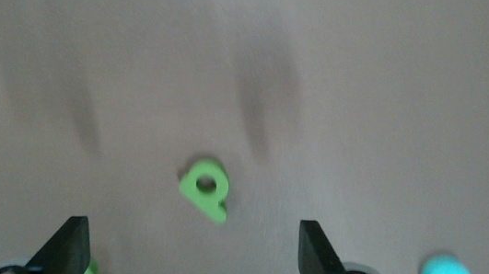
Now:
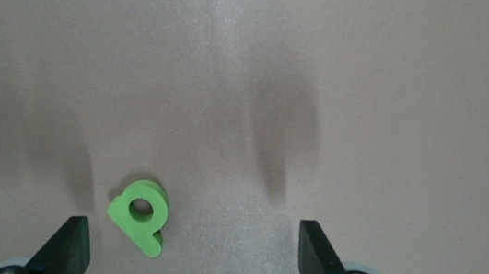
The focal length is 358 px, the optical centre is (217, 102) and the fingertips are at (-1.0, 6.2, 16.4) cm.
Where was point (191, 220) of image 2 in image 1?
[249, 188]
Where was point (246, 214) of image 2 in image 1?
[295, 179]
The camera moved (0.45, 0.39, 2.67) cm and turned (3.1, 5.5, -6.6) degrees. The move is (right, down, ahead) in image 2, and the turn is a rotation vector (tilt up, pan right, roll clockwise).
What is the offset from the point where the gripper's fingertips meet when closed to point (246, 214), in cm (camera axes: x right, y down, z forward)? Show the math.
Same point in image 1: (295, 179)
Lens distortion: small
Without the rotation = (295, 179) rotated by (-3.1, -5.5, 6.6) degrees = (250, 205)
Disparity in y = 205 - 214 = -9 px, too small to triangulate
Estimated depth ≈ 17.1 cm
Right of the camera = (x - centre x) · depth / focal length = (246 - 217) · 17.1 / 358 = 1.4 cm
Down from the camera = (y - centre y) · depth / focal length = (214 - 102) · 17.1 / 358 = 5.3 cm
From the fingertips = (right, down, depth) - fingertips = (1.4, 5.3, 17.1) - (-1.0, 6.2, 16.4) = (2.4, -0.9, 0.7) cm
Between the fingers? maybe
